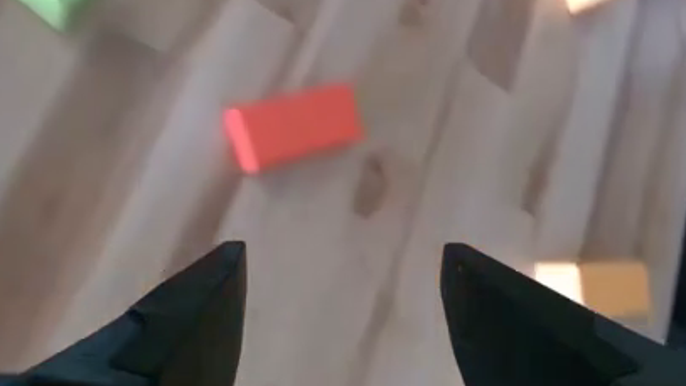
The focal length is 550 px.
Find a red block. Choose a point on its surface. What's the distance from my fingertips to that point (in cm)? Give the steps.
Where the fingertips would meet: pixel (354, 270), depth ≈ 11.0 cm
Red block: pixel (297, 125), depth ≈ 25.8 cm
Forward = object depth − fingertip depth = 25.8 − 11.0 = 14.8 cm
Right of the fingertips ≈ -1.3 cm
Down from the fingertips ≈ -4.2 cm
Distance = √(forward² + right² + down²) = √(14.8² + (-1.3)² + (-4.2)²) = 15.4 cm
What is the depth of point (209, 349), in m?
0.075
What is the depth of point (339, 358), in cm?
26.5
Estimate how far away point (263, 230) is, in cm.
25.8
